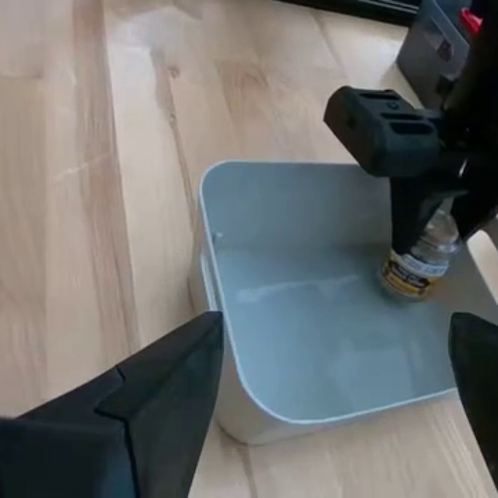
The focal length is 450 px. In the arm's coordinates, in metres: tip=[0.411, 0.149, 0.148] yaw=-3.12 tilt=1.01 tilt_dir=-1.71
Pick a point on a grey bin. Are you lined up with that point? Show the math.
Grey bin: at (336, 352)
Spot straight below the gripper: (237, 459)
Offset right in the picture ~ 0.059 m
Offset up in the picture ~ 0.068 m
Picture right, in the arm's axes = (cos(yaw), sin(yaw)) = (cos(-3.12), sin(-3.12)) = (-1.000, -0.022)
Picture up, in the arm's axes = (-sin(yaw), cos(yaw)) = (0.022, -1.000)
Move = offset right * picture right + offset up * picture up = 0.059 * (-1.000, -0.022) + 0.068 * (0.022, -1.000) = (-0.058, -0.069) m
Goal = tip + move = (0.411, 0.149) + (-0.058, -0.069) = (0.353, 0.080) m
Length of the move = sqrt((-0.058)**2 + (-0.069)**2) = 0.090 m
Lined up (within 0.02 m)? 0.090 >= 0.02, so no
